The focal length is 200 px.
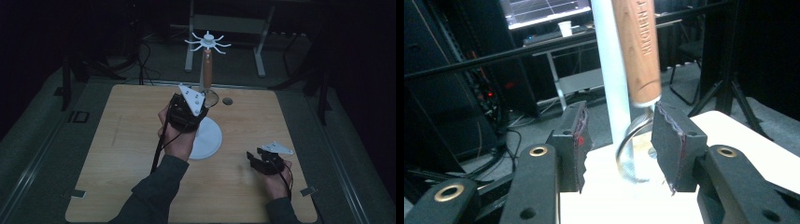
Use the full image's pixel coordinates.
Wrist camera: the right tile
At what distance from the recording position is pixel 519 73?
150.5cm

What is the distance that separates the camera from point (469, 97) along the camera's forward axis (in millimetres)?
1282

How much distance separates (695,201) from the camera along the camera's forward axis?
37.9cm

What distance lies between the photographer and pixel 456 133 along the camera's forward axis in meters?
1.36

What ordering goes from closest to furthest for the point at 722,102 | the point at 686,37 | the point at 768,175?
the point at 768,175 < the point at 722,102 < the point at 686,37

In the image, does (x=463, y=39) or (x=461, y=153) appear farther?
(x=463, y=39)

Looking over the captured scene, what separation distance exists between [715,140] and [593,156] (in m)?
0.31

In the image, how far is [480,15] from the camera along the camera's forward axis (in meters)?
1.49

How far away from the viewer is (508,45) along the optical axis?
1.44 meters

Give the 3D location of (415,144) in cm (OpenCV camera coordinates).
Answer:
(-104.5, 18.9, 113.1)

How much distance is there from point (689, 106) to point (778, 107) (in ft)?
1.79

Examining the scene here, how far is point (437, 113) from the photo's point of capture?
1.27 metres

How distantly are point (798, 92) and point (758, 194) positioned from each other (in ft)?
4.71

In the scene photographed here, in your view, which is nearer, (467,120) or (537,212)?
(537,212)

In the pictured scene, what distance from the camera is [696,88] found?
1.84 m

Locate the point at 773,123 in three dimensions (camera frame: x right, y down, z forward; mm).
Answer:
(1121, 78, 1303)

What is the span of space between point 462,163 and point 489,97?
0.55 m
